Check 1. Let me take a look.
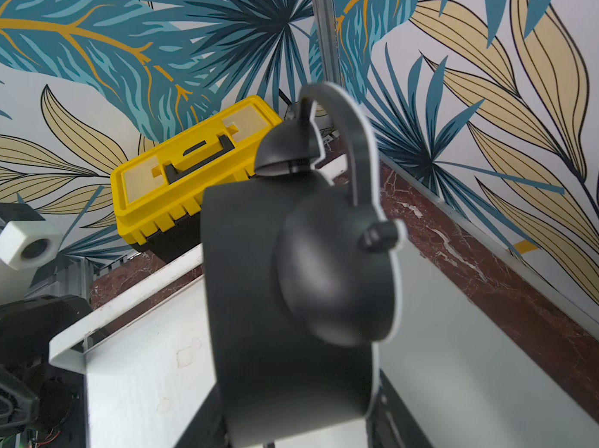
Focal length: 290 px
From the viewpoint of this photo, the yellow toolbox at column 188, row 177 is 50cm away.
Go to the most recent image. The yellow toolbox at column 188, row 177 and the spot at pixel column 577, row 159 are 55cm apart.
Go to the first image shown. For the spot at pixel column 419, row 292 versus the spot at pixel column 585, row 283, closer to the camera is the spot at pixel column 419, row 292.
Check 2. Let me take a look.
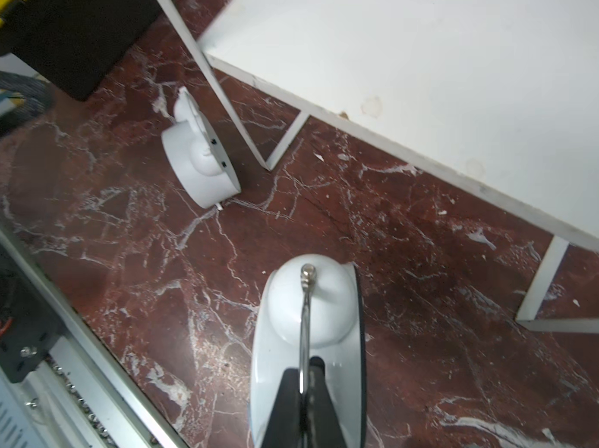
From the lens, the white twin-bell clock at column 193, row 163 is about 26cm away.
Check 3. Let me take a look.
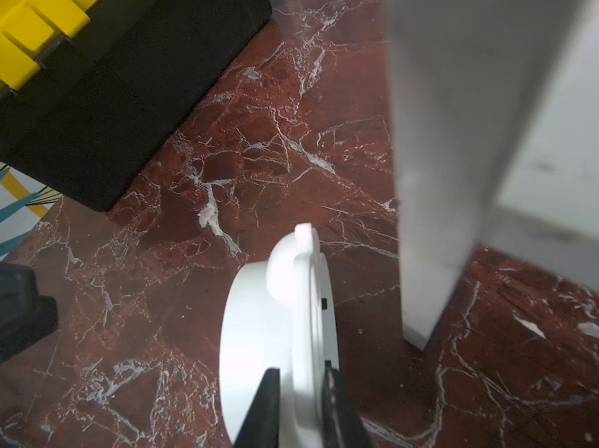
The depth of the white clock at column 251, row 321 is 12cm.
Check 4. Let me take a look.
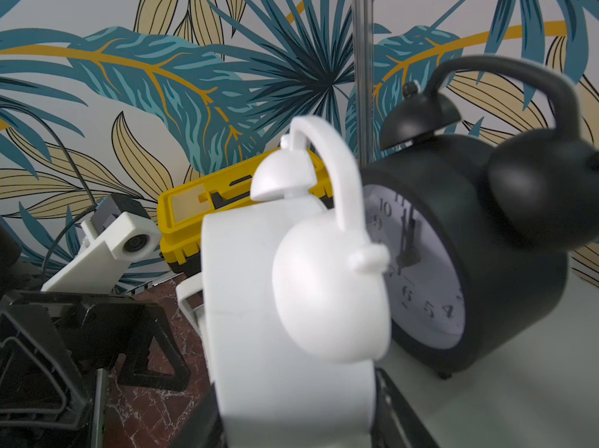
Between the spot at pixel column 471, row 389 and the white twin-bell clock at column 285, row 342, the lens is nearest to the white twin-bell clock at column 285, row 342.
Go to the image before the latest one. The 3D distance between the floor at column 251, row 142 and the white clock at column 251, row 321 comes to 22cm.
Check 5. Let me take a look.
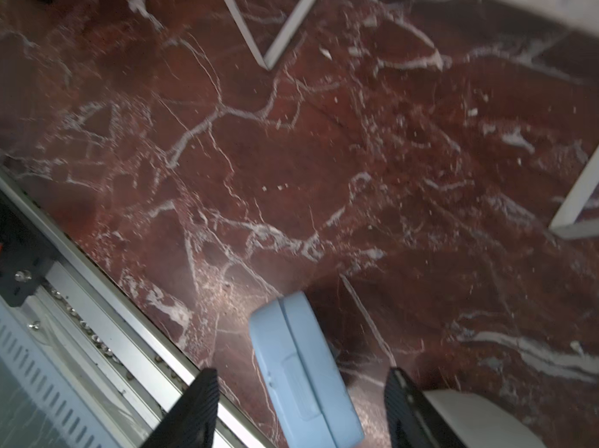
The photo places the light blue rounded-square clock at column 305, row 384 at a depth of 16cm.
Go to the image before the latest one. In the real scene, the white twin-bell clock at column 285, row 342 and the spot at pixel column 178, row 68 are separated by 60cm, point to point.
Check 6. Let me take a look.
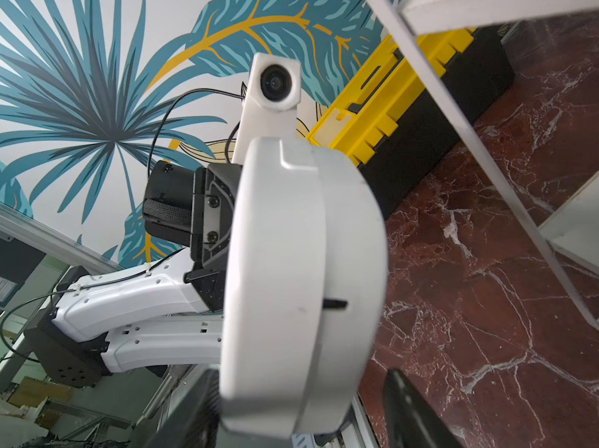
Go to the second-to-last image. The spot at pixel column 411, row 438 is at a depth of 8cm.
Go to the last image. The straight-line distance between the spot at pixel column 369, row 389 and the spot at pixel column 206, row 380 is 39cm.
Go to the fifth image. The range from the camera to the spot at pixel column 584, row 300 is 21cm.
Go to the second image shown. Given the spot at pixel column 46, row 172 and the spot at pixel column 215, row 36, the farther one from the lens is the spot at pixel column 46, row 172.
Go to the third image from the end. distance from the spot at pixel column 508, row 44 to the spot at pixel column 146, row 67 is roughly 58cm
